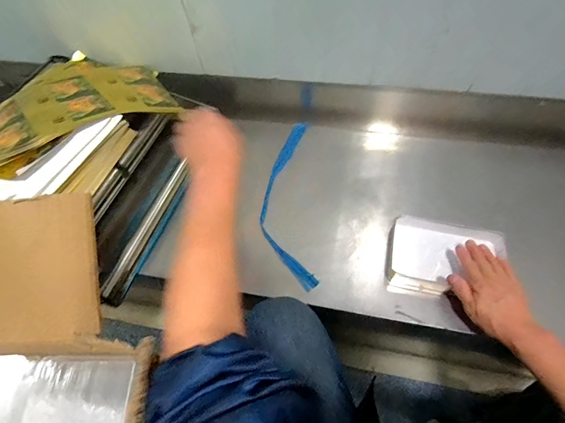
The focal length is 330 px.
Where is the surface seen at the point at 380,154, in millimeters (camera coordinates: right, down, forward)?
(223, -131, 740)

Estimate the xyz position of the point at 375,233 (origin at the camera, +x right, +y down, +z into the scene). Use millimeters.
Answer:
(177, 42, 621)

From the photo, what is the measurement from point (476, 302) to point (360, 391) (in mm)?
484

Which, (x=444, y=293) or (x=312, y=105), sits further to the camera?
(x=312, y=105)

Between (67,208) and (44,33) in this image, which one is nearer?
(67,208)

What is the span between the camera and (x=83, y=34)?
754mm

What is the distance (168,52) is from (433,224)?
670mm

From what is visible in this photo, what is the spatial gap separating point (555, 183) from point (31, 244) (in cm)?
108.7

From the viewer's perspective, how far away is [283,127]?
31.45 inches

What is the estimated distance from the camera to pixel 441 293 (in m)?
0.54

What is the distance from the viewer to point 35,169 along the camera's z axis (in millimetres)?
522

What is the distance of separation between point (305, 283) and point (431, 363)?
18.27 inches

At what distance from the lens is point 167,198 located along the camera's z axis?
0.63 metres

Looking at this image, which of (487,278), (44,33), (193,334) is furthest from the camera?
(44,33)

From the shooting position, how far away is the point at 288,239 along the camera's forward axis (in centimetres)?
61.2

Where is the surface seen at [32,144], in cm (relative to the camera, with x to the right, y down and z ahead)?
(-41.5, -11.2, 54.1)

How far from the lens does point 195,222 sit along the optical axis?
346mm

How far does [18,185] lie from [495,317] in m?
0.74

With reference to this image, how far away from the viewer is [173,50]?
72.7cm

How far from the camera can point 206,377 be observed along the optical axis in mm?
229

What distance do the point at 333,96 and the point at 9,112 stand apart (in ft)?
2.20

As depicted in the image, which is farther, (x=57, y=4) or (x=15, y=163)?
(x=57, y=4)

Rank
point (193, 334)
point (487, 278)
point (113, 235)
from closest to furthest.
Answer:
point (193, 334)
point (487, 278)
point (113, 235)
